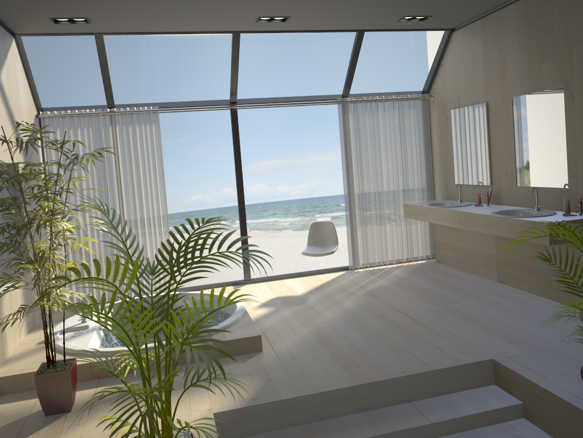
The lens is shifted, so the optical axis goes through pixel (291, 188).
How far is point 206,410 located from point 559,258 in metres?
2.18

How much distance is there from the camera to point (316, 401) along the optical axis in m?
3.02

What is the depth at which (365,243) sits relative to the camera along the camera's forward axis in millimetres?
6194

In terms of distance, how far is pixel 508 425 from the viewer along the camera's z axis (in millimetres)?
2995

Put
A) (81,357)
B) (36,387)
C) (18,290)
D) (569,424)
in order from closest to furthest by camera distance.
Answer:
(569,424)
(36,387)
(81,357)
(18,290)

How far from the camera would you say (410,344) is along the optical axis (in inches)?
144

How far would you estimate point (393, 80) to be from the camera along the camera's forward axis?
16126 millimetres

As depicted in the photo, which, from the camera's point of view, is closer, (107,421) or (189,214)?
(107,421)

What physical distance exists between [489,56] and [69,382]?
186 inches

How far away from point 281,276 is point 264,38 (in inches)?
458

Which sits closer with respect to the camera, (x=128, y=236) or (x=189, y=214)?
(x=128, y=236)

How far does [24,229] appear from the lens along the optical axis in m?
2.97

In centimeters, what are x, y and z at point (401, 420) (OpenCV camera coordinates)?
(65, 136, 296)

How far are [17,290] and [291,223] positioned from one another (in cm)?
1257

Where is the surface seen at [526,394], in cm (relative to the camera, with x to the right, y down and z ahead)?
(141, 123, 302)

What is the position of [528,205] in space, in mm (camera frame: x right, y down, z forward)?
(2261, 161, 4817)

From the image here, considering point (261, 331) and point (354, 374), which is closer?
point (354, 374)

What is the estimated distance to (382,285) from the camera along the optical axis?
17.7 ft

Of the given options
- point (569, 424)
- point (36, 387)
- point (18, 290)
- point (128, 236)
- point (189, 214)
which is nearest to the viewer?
point (128, 236)

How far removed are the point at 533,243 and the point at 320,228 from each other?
224 centimetres

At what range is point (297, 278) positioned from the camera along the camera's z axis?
603 cm

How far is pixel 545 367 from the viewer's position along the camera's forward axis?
123 inches

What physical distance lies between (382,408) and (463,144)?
137 inches
